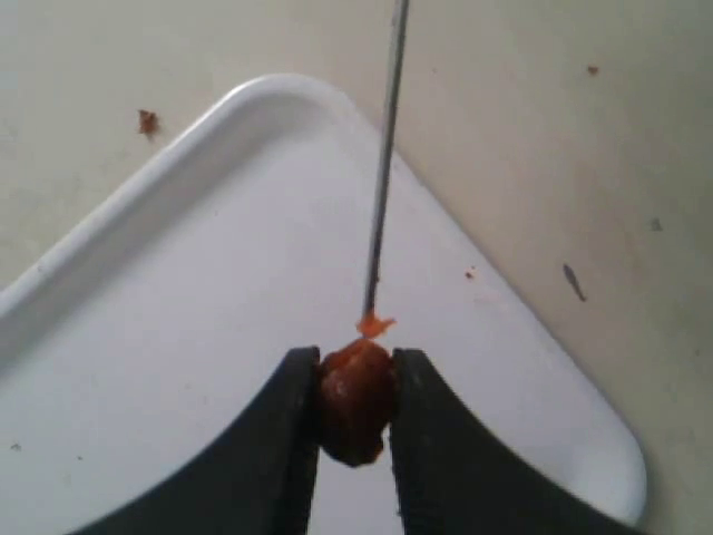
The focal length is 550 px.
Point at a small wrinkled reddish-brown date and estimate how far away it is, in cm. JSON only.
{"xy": [358, 378], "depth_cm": 10.8}
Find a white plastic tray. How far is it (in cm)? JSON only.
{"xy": [145, 329], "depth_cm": 19.5}
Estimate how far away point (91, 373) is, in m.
0.198
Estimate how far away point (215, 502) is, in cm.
6.4
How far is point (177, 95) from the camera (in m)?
0.190
